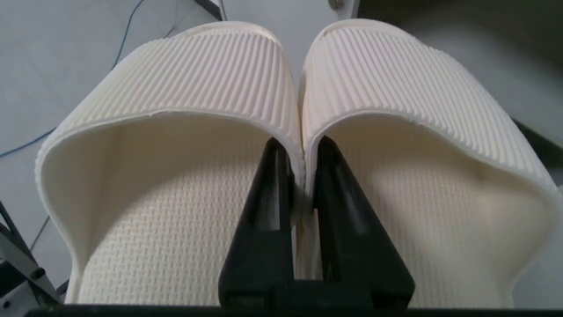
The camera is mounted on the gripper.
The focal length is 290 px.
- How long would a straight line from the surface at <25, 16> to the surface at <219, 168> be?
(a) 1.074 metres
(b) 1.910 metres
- (b) 1.910 metres
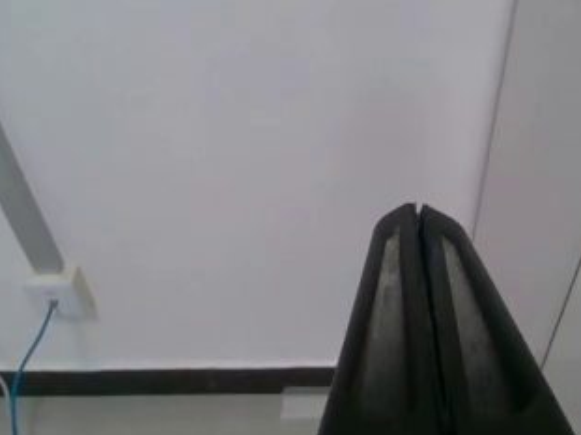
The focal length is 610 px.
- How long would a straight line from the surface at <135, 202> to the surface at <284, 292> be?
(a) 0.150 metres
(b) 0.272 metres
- (b) 0.272 metres
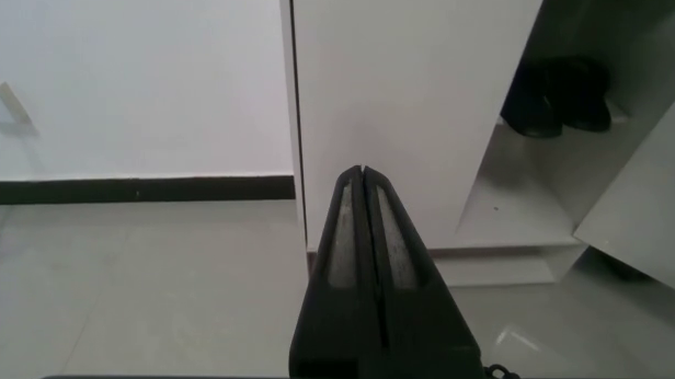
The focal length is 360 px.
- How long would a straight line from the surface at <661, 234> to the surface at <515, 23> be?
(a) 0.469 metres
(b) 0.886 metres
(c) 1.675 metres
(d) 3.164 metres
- (a) 0.469 metres
